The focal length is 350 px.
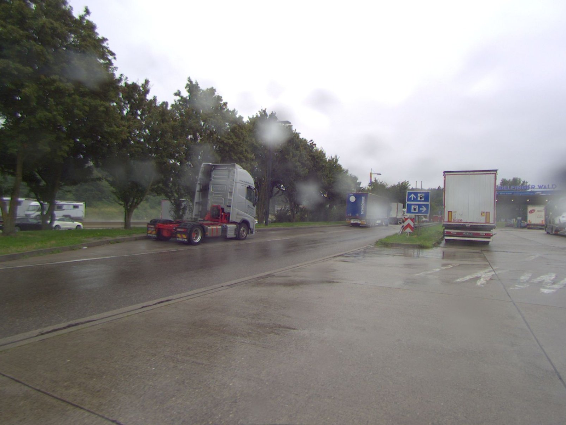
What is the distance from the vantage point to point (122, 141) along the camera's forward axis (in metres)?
18.0

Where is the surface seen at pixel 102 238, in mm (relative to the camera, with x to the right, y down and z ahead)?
(-7272, 1026, 13957)

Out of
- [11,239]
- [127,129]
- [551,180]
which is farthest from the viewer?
[551,180]

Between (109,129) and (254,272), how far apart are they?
10.4 metres

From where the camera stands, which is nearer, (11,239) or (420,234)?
(11,239)

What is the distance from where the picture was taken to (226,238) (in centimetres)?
1752

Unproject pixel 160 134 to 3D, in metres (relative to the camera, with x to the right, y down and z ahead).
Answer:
(-6.61, -4.05, 18.75)

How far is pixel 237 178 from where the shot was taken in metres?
18.4

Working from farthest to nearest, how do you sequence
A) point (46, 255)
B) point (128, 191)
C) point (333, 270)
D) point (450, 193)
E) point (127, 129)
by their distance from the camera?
1. point (450, 193)
2. point (128, 191)
3. point (127, 129)
4. point (46, 255)
5. point (333, 270)

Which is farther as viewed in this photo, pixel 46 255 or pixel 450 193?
pixel 450 193

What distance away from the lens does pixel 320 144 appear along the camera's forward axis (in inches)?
1970

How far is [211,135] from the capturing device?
70.0 ft

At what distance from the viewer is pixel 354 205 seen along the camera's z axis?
1638 inches

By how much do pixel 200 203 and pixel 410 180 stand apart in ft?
39.6

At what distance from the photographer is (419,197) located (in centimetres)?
2336

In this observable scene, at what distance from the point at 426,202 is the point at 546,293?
56.1ft

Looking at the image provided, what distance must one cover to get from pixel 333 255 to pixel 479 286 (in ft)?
16.8

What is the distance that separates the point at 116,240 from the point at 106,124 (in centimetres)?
483

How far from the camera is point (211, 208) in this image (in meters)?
18.8

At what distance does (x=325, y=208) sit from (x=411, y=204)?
33908 mm

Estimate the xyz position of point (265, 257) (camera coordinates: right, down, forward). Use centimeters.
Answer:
(-55, 136, 1086)

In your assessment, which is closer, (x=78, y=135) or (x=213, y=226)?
(x=78, y=135)

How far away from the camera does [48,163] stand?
18.7m
